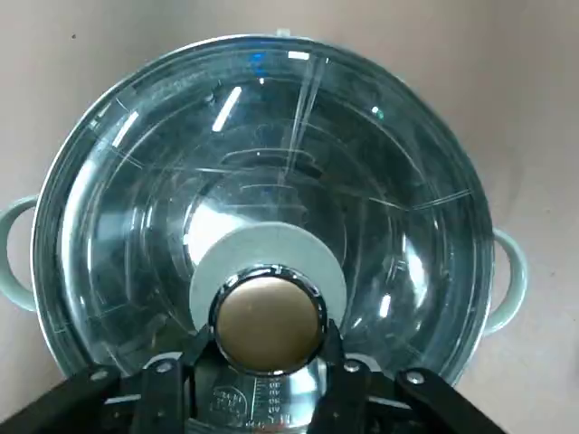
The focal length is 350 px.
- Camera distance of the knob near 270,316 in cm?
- The picture puts the knob near 270,316 at a depth of 13 centimetres.
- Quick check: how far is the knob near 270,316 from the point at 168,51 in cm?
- Measured point to point, the knob near 270,316 and the point at 168,51 are 26 centimetres apart.
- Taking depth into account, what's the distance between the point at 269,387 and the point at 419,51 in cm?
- distance from the point at 269,387 to the point at 419,51 is roughly 29 centimetres
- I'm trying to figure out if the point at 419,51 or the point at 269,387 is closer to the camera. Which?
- When the point at 419,51 and the point at 269,387 are compared by distance to the camera, the closer is the point at 269,387.
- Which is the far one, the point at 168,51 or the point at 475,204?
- When the point at 168,51 and the point at 475,204 are compared by camera distance, the farther is the point at 168,51.
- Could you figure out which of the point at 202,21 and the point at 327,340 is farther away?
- Of the point at 202,21 and the point at 327,340, the more distant from the viewpoint is the point at 202,21.
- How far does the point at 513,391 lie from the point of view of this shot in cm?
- In camera coordinates, the point at 513,391 has a depth of 35 centimetres.
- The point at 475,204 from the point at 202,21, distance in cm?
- The distance from the point at 475,204 to the point at 202,21 is 26 centimetres.
